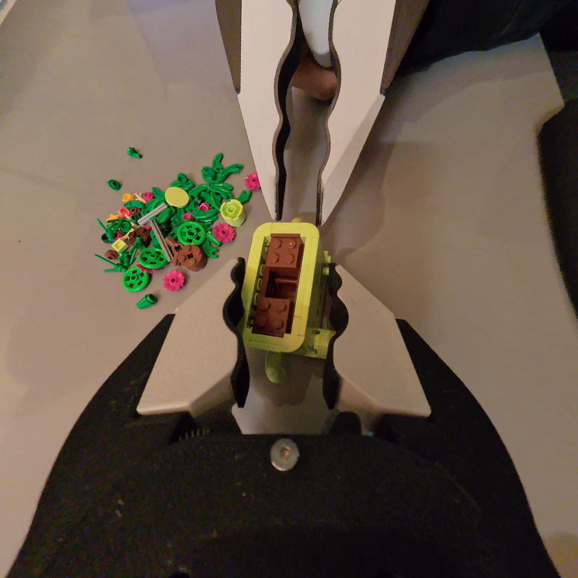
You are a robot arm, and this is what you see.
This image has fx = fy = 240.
Q1. How far back from the lens is the box at pixel x=308, y=281? [cm] No need to be exact. Tell me briefly.
A1. Roughly 11 cm.

Q2. How far back from the lens is point x=523, y=166? [cm] No need to be exact. Tell me briefly.
A2. Roughly 17 cm.

Q3. How far back from the lens is point x=57, y=205? [cm] No need to be exact. Tell me briefly.
A3. Roughly 20 cm.

Q4. How far back from the lens is point x=117, y=314? [cm] No need to be exact. Tell me briefly.
A4. Roughly 17 cm.

Q5. How far back from the lens is point x=15, y=504? [cm] No need to be exact. Tell me briefly.
A5. Roughly 14 cm.

Q6. How far back from the lens is point x=76, y=46? [cm] No need to be exact. Tell me briefly.
A6. Roughly 25 cm.

